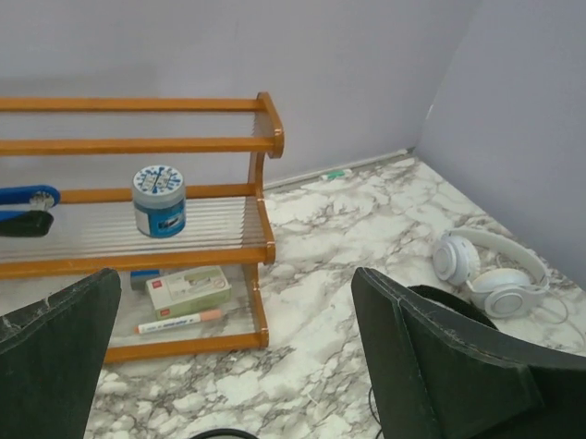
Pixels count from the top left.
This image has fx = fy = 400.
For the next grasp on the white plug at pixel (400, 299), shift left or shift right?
White plug not found
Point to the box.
(189, 291)
